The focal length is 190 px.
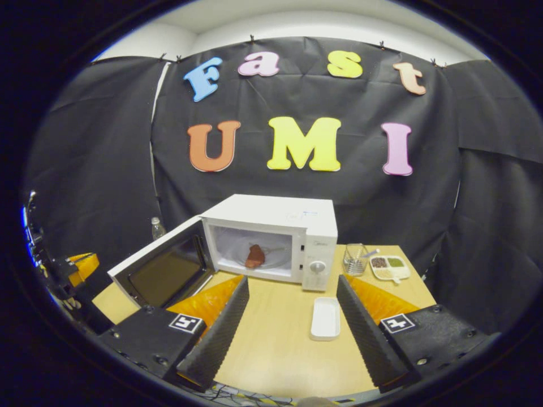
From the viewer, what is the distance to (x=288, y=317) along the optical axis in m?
0.404

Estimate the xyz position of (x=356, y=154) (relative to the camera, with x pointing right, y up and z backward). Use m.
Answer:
(0.409, 0.281, -0.789)

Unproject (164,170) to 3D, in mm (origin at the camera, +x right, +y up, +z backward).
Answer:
(-666, 235, -964)

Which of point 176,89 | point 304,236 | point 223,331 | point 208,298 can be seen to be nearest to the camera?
point 223,331

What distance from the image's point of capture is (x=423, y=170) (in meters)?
0.671

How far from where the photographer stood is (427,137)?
0.609 metres

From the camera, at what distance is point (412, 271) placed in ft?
1.689

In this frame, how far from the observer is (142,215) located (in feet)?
2.780

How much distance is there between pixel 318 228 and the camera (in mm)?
453

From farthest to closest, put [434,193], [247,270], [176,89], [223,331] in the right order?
1. [176,89]
2. [434,193]
3. [247,270]
4. [223,331]

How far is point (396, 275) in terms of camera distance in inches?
19.92

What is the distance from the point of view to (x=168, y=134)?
2.962 ft

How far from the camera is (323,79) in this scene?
706 millimetres

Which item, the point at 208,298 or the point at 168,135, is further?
the point at 168,135

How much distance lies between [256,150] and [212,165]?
0.856 ft

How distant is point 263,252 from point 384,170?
0.709 m

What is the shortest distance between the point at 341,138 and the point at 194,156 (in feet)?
2.615

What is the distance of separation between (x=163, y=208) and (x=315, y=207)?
3.344 feet

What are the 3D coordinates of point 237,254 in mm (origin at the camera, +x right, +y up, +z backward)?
(-132, -218, -662)

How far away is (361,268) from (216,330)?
0.634 metres

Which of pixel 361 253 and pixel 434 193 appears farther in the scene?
pixel 434 193

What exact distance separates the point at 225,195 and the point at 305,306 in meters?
0.758

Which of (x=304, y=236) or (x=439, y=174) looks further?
(x=439, y=174)
